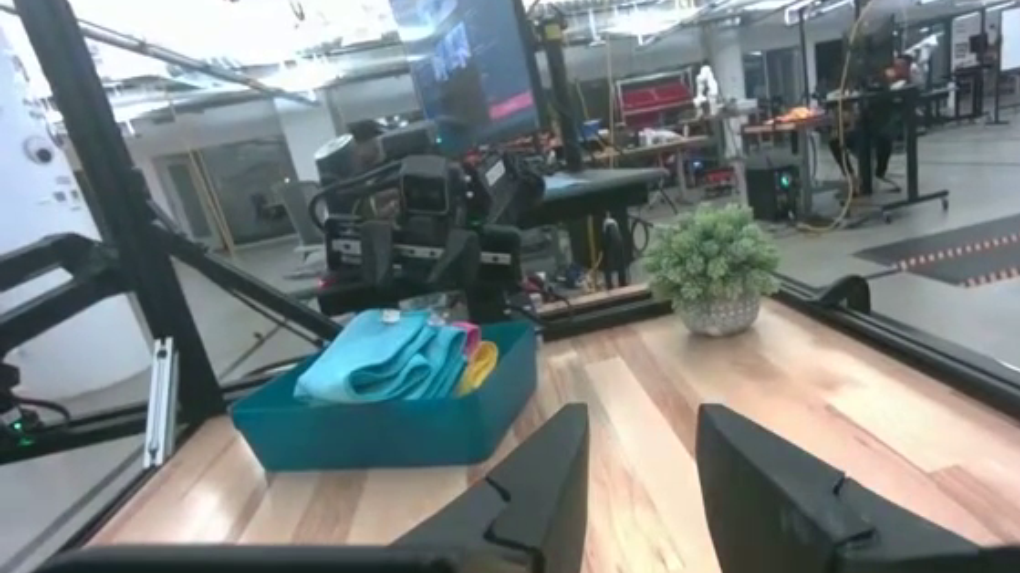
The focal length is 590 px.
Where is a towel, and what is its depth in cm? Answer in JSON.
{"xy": [395, 358], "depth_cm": 50.7}
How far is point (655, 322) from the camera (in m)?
0.773
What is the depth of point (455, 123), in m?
1.310
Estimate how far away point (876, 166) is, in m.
4.839
